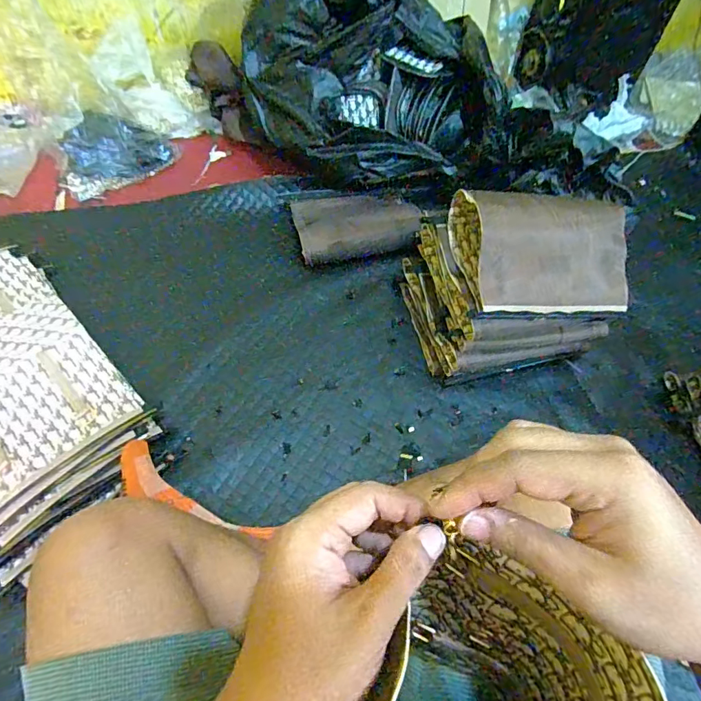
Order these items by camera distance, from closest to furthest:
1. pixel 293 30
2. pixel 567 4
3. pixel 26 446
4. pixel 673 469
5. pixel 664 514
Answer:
pixel 664 514 < pixel 26 446 < pixel 673 469 < pixel 293 30 < pixel 567 4

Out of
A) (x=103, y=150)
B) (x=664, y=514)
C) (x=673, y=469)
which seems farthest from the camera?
(x=103, y=150)

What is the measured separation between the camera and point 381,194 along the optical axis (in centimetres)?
90.2

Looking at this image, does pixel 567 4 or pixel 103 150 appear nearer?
pixel 103 150

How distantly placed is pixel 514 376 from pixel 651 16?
1.186 meters

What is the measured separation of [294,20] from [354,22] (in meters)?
0.119

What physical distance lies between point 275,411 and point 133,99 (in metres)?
0.855

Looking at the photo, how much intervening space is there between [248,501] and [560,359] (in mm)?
519

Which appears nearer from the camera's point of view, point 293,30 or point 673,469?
point 673,469

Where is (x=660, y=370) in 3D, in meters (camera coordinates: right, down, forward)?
(0.532, 0.034, 0.791)

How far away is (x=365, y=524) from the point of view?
0.761 feet

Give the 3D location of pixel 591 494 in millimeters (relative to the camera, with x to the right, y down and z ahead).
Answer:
(101, 60, 192)

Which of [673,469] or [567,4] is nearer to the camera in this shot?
[673,469]

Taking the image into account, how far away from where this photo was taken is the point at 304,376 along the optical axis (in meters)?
0.765

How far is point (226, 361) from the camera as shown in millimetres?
763

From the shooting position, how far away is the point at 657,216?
1.106 metres

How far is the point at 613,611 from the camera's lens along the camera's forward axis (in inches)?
7.43

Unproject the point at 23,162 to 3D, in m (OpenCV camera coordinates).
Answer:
(-0.724, -0.416, 1.020)

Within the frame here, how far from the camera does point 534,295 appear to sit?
2.091ft

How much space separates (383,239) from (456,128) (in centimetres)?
29.9

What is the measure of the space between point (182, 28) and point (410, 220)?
758 millimetres

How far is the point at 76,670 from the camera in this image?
35.9cm

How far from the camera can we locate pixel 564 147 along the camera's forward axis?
2.915 feet
